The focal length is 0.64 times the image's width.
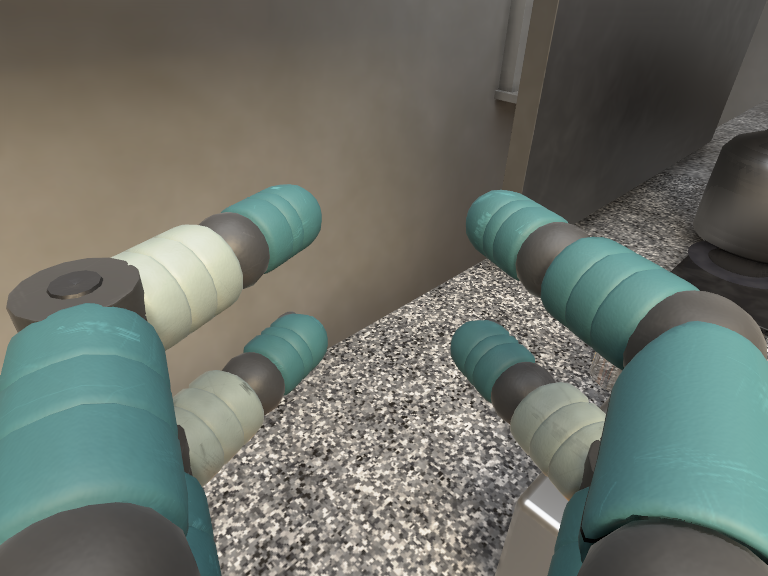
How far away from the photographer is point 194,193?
119.6 cm

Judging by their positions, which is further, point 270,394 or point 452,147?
point 452,147

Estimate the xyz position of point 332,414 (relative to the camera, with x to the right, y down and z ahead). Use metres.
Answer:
(-0.065, 0.161, 0.631)

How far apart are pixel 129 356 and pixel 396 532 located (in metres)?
0.504

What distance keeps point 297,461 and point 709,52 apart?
1329 millimetres

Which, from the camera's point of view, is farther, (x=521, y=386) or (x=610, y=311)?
(x=521, y=386)

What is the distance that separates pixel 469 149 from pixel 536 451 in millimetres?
1915

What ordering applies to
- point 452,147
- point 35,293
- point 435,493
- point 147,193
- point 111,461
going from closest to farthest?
point 111,461, point 35,293, point 435,493, point 147,193, point 452,147

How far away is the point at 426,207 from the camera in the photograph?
6.146 ft

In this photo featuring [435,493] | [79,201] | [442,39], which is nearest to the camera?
[435,493]

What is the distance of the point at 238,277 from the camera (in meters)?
0.093

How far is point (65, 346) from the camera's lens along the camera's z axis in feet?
0.202

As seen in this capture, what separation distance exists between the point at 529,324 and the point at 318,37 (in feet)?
3.017

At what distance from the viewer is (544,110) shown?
0.770m

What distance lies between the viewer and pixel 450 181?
6.271 feet

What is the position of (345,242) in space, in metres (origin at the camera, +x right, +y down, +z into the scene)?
(-0.127, -0.150, 1.641)

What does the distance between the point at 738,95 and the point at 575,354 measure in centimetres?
270.4

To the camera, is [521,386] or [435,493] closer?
[521,386]

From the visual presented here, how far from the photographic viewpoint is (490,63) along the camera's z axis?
178.0cm

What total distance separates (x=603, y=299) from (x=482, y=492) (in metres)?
0.518

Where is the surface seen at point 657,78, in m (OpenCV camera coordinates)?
(0.571, -0.438, 1.037)

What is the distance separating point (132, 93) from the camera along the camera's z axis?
1.011m

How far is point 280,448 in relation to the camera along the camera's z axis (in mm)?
586
